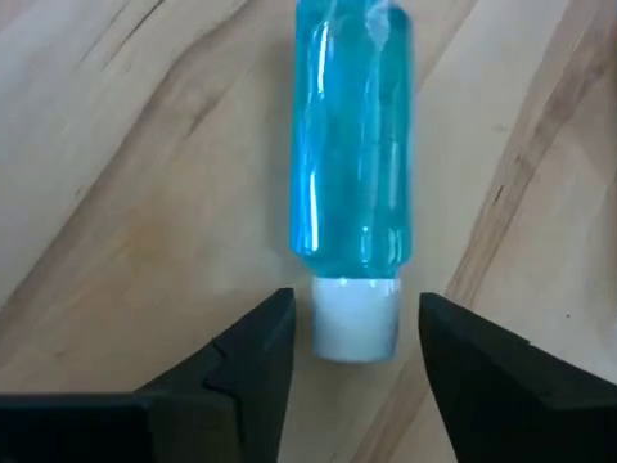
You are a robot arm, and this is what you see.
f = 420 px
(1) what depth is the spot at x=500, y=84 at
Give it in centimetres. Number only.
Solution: 14.0
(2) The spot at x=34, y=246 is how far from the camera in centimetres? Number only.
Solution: 9.1
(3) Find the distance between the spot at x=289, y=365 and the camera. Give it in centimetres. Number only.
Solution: 9.5
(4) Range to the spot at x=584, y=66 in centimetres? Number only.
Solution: 15.6
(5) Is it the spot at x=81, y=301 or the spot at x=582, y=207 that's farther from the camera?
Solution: spot at x=582, y=207
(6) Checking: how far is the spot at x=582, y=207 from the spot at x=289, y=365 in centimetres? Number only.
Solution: 12.8
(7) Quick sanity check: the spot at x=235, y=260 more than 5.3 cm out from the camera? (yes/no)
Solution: Yes.
